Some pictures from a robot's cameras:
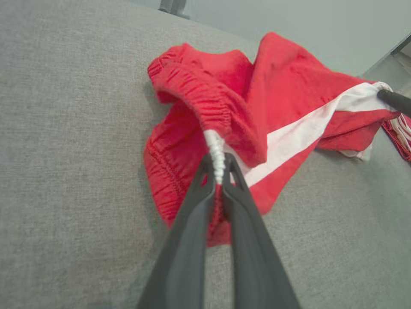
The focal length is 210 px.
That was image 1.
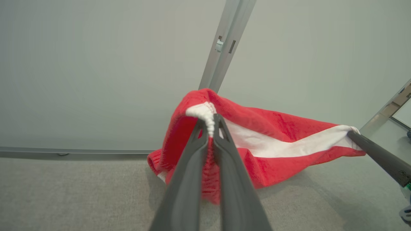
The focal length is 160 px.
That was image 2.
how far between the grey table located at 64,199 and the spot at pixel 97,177 Estimated: 3.4 cm.
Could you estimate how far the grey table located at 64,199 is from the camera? Depth: 13.9 cm.
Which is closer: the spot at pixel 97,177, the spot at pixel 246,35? It looks like the spot at pixel 97,177 is nearer.
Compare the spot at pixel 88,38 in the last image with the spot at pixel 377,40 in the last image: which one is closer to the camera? The spot at pixel 88,38 in the last image is closest.
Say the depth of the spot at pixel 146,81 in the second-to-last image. The depth is 19.5 cm.
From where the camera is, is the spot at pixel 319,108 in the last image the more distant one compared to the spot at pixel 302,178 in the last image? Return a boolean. true
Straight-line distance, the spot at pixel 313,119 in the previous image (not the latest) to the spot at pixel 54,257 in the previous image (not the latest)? Around 23.4 cm, point to point.
